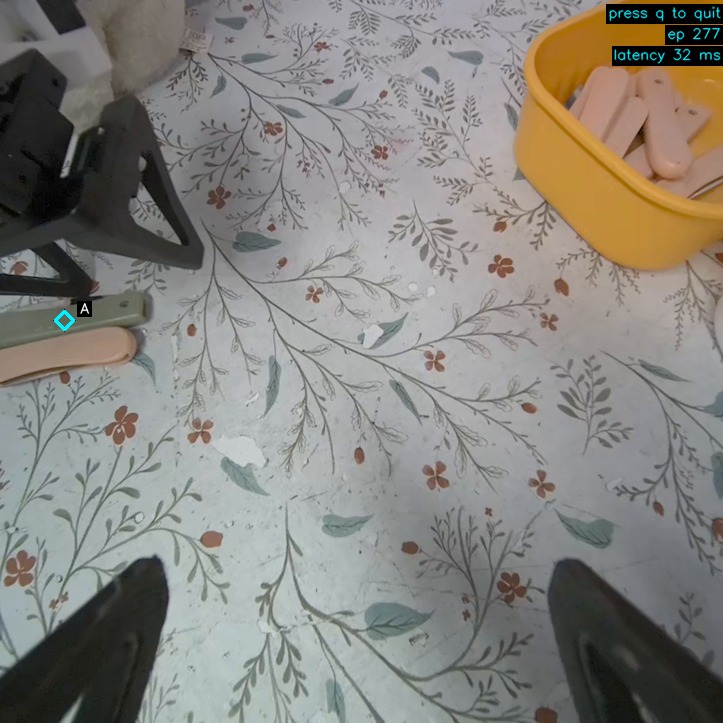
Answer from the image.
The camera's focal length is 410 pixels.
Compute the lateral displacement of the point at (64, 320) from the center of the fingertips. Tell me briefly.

The left/right gap between the gripper fingers and the point at (64, 320) measures 18 cm left.

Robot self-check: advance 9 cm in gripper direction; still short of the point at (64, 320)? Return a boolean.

true

